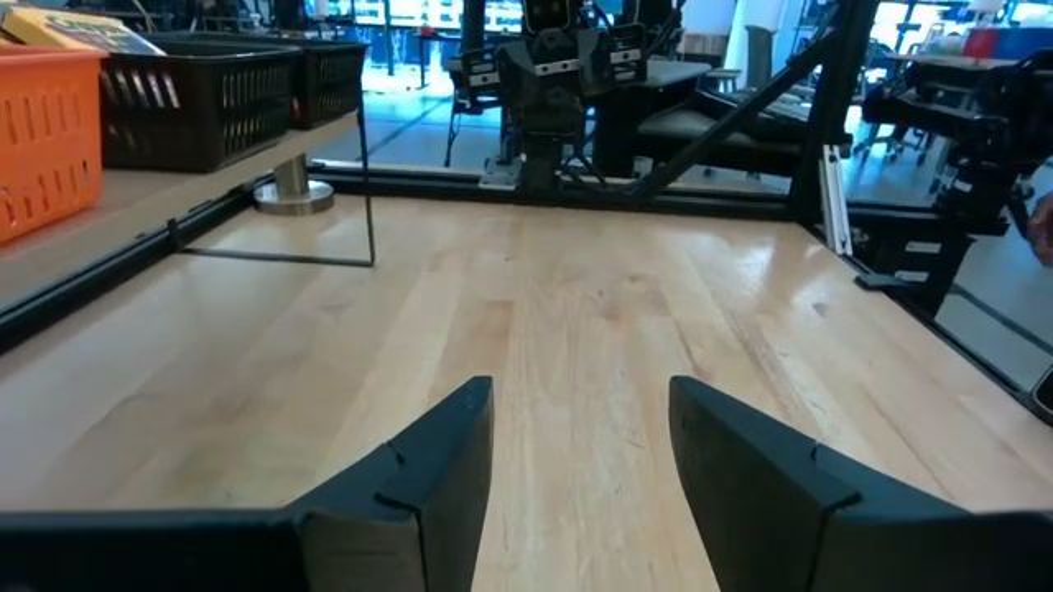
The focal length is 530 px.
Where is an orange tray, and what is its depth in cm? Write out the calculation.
Location: (50, 87)
Opposite edges: (52, 50), (52, 222)
Apparent span = 222 - 50 = 172 px
Actual span: about 6.0 cm
Depth = focal length * actual span / apparent span = 530 * 6.0 / 172 = 18.5 cm
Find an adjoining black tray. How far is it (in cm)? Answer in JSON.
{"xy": [194, 101], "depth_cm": 24.3}
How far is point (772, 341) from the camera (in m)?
0.429
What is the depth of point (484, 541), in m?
0.253
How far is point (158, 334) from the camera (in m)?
0.393
